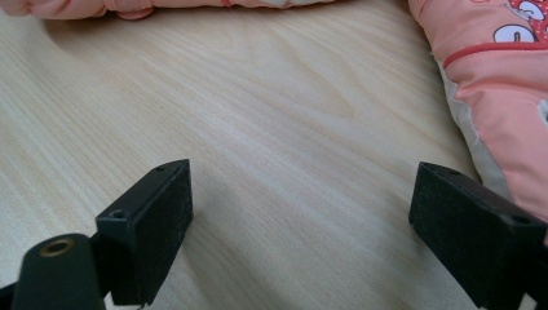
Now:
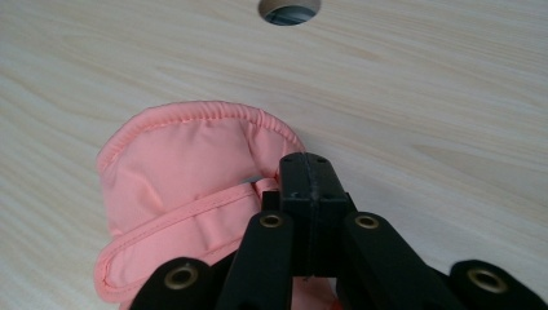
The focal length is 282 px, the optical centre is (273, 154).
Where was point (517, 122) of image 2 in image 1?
out of view
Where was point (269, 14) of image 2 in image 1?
out of view
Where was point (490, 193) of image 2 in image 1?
out of view
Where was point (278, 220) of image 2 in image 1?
on the gripper
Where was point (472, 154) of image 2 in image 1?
out of view
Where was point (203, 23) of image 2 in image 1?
out of view
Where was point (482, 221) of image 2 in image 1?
out of view
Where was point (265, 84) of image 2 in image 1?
out of view
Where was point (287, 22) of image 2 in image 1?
out of view
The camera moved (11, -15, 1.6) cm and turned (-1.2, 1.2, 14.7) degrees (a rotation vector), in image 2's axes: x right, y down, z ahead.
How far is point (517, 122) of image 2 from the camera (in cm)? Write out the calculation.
Same point in image 1: out of view, so can't triangulate
Depth by eye: about 15.5 cm
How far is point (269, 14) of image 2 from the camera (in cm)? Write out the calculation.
Same point in image 1: out of view, so can't triangulate
Depth by eye: about 22.2 cm
